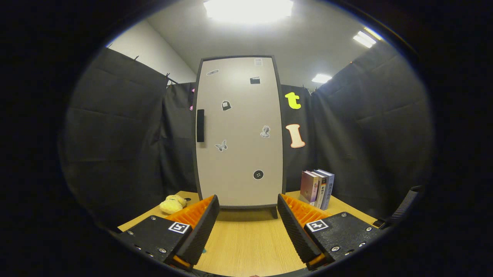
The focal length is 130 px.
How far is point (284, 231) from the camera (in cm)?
37.8
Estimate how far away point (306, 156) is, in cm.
128.1
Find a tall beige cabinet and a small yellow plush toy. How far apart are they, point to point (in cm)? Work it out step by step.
Tall beige cabinet: at (238, 130), depth ≈ 47.1 cm
Small yellow plush toy: at (173, 204), depth ≈ 45.6 cm
Offset across the image ≈ 50.7 cm
Depth offset = 47.1 - 45.6 = 1.5 cm
Total distance = sqrt(offset across the image^2 + depth offset^2) = sqrt(50.7^2 + 1.5^2) = 50.7 cm
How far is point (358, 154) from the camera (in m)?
0.73
